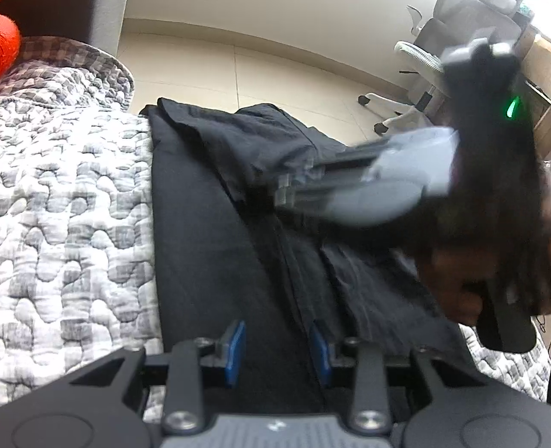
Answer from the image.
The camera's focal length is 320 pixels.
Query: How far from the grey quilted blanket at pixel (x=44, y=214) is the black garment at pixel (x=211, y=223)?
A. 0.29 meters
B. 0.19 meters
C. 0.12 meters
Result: C
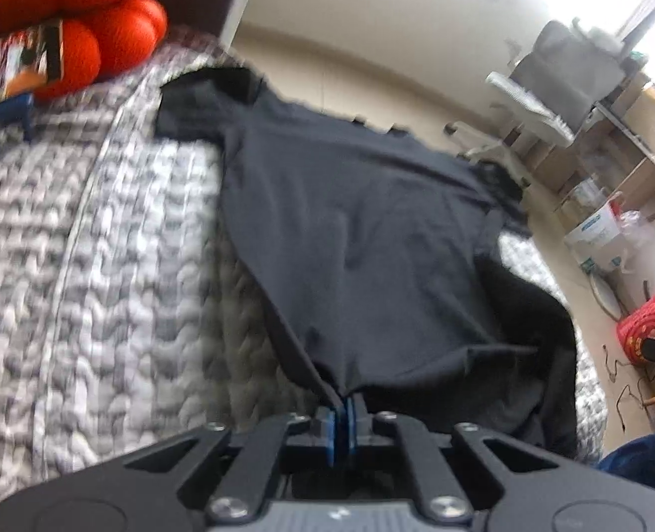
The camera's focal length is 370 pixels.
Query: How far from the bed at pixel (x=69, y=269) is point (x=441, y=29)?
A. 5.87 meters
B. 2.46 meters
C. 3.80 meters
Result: B
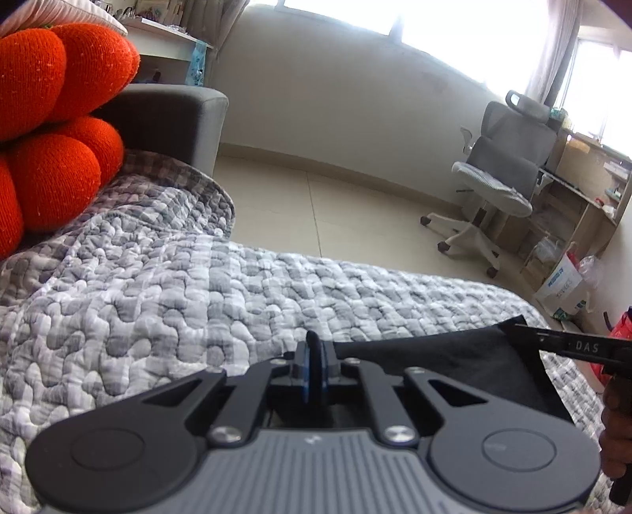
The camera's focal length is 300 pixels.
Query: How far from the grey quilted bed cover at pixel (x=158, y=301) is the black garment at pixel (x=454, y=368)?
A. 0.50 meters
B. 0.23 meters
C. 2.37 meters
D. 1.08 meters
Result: B
